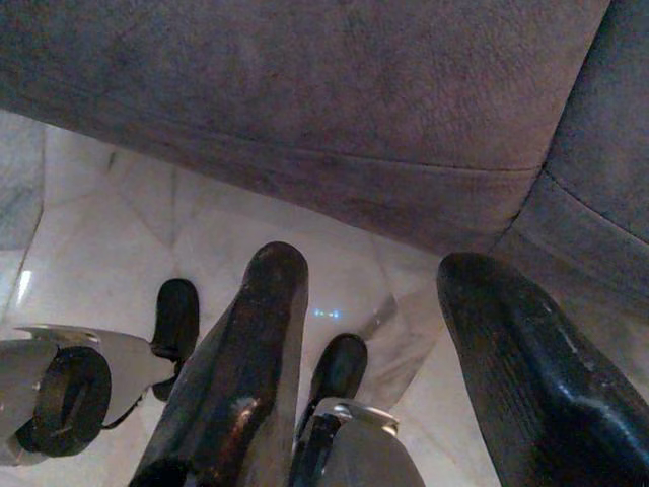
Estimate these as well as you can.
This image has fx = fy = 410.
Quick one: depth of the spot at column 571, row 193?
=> 261 mm
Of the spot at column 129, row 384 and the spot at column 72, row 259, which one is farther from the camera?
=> the spot at column 72, row 259
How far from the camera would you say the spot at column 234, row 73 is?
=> 257 mm
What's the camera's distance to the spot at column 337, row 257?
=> 660 mm
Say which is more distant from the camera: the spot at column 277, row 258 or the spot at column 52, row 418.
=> the spot at column 52, row 418
